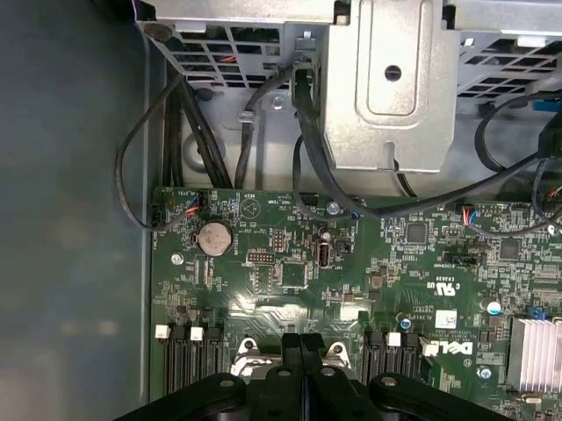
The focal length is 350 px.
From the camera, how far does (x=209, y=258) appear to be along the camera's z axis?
21.7 centimetres

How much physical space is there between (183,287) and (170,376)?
0.057m

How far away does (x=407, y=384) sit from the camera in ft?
0.346

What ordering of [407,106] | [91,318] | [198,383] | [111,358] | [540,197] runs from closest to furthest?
[198,383]
[407,106]
[91,318]
[111,358]
[540,197]

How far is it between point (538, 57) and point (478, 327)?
0.156 metres

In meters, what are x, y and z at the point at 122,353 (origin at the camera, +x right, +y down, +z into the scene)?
(-0.086, 0.076, 0.190)

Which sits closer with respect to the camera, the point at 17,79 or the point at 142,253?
the point at 17,79

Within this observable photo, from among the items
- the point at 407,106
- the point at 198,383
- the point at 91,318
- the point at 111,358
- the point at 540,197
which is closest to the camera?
the point at 198,383

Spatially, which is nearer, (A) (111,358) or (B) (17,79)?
(B) (17,79)

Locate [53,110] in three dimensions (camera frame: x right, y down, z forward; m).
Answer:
(-0.083, -0.038, 0.126)

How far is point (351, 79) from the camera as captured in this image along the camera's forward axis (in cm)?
12.8

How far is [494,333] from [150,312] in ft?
0.716

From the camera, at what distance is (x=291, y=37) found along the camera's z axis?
0.462 feet

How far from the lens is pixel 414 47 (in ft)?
0.416

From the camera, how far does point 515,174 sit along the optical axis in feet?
0.630

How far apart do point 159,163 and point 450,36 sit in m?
0.174

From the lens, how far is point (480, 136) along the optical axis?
198 millimetres

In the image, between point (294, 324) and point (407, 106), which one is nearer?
point (407, 106)

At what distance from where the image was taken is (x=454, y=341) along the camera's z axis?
21.8cm

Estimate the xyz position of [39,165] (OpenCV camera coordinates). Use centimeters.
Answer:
(-8.3, -1.7, 11.9)

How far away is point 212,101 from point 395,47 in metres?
0.134

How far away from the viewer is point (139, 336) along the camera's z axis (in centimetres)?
21.1

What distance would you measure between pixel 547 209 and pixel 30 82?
262mm
